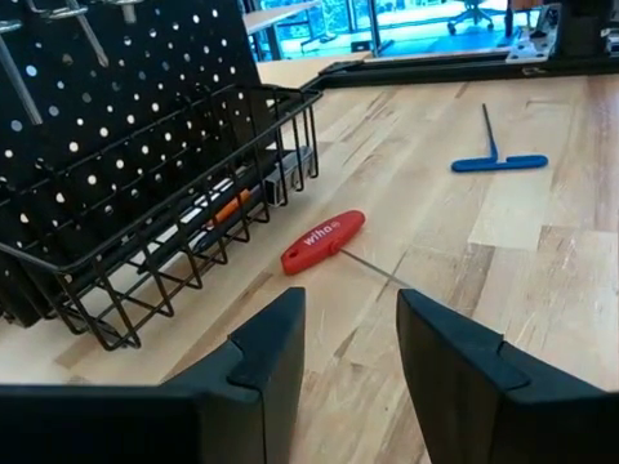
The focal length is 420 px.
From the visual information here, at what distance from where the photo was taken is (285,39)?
3837 mm

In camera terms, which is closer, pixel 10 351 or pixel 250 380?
pixel 250 380

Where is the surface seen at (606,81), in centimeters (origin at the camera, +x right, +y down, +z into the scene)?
(35.0, -17.7, 48.4)

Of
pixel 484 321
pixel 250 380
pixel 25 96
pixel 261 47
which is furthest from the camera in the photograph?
pixel 261 47

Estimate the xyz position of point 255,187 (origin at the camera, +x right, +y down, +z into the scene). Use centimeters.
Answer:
(-4.3, -3.6, 34.2)

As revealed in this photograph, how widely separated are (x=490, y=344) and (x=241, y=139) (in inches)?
15.15

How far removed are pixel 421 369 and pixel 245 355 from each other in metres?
0.039

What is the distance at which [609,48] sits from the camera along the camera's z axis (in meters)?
0.510

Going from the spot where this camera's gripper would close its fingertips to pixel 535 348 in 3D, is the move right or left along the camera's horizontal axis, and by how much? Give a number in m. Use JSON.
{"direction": "right", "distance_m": 0.104}

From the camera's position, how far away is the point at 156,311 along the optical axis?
10.94 inches

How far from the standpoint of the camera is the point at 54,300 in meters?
0.277

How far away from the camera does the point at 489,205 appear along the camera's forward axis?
32.2cm

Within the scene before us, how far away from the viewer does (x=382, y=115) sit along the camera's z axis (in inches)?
21.21

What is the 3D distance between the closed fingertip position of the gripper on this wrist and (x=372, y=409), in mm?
113

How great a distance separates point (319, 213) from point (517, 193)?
161 mm

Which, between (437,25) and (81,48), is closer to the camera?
(81,48)

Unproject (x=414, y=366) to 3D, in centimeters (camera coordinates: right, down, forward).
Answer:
(2.3, 2.9, 9.0)

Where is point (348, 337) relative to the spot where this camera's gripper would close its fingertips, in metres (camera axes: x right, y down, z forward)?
(0.012, 0.041, 0.131)

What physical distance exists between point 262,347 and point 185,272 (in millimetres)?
260

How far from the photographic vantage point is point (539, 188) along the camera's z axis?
0.326m

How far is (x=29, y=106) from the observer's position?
259 mm

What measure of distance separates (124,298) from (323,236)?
0.144 m

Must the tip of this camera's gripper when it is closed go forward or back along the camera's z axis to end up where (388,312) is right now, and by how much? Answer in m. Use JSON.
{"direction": "forward", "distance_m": 0.141}

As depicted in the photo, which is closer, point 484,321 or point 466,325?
point 466,325

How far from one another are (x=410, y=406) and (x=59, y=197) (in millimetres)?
256

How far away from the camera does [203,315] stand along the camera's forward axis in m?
0.283

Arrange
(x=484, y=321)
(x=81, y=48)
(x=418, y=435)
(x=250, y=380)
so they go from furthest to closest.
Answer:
1. (x=81, y=48)
2. (x=484, y=321)
3. (x=418, y=435)
4. (x=250, y=380)
